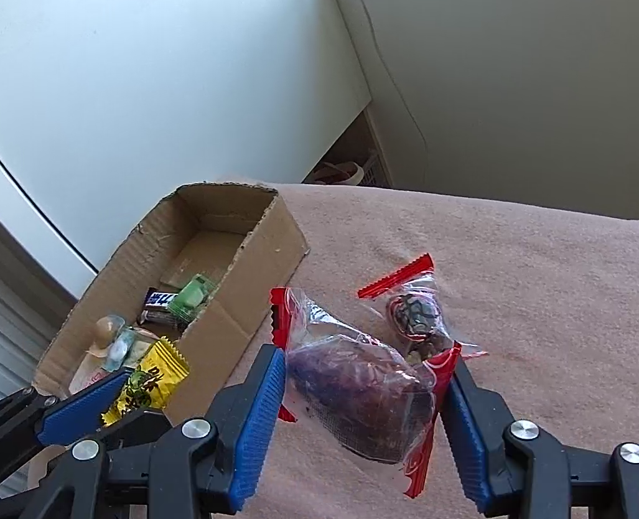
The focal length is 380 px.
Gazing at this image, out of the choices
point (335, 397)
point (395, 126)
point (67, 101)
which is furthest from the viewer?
point (395, 126)

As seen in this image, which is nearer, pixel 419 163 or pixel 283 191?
pixel 283 191

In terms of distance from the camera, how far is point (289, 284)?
315 millimetres

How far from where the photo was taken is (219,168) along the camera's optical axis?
52.0 cm

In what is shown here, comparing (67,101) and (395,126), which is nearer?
(67,101)

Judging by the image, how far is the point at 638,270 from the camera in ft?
0.636

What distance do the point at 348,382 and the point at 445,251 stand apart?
0.640ft

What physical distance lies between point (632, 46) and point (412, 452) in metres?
0.645

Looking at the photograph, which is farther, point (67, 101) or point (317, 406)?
point (67, 101)

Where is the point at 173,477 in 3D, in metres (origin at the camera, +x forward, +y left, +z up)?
(0.062, 0.029, -0.042)

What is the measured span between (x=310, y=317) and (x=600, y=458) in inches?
3.98

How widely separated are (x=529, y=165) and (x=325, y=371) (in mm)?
703

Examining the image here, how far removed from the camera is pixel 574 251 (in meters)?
0.228

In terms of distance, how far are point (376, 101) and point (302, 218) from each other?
498mm

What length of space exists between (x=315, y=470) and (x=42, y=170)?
384mm

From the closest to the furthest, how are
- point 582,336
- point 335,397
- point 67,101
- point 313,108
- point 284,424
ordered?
point 335,397
point 582,336
point 284,424
point 67,101
point 313,108

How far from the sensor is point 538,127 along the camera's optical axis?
581 mm

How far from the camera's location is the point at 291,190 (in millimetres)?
405

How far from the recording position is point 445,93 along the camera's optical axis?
644mm

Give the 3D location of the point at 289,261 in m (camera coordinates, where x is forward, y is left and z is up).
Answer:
(0.313, 0.025, -0.001)

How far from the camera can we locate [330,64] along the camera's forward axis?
0.650 m

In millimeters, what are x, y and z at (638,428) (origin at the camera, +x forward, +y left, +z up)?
(139, -170, -94)

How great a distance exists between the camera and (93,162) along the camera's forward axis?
372 millimetres
